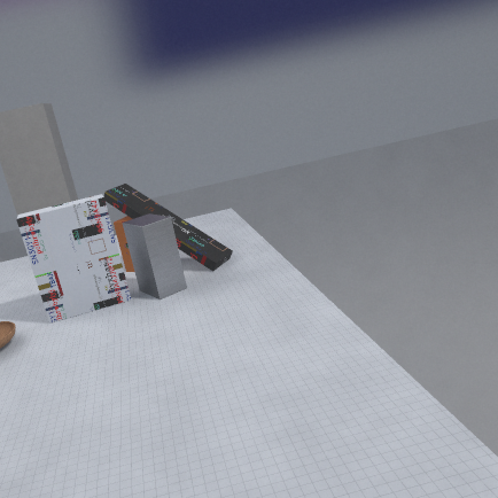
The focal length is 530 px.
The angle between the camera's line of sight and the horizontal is 17 deg.
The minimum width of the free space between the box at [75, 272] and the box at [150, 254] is 2 centimeters.
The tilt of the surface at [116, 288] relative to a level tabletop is 90 deg.
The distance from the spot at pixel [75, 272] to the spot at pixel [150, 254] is 12 centimeters.
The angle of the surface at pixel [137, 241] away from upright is 0 deg.
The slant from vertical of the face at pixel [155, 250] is 0 deg.
